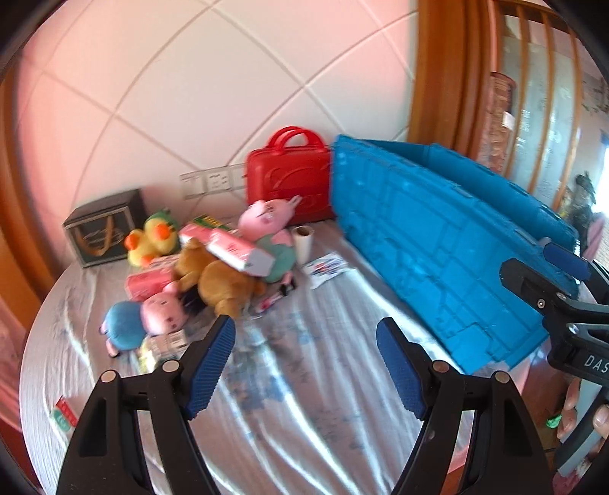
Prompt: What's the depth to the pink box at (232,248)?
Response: 417 mm

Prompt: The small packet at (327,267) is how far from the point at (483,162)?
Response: 1101 mm

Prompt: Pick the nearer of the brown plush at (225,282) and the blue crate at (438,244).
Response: The blue crate

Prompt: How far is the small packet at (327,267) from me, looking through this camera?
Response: 546 mm

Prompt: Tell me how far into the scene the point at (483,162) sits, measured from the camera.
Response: 894 mm

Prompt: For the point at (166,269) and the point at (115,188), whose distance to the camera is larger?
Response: The point at (115,188)

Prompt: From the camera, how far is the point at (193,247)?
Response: 428 mm

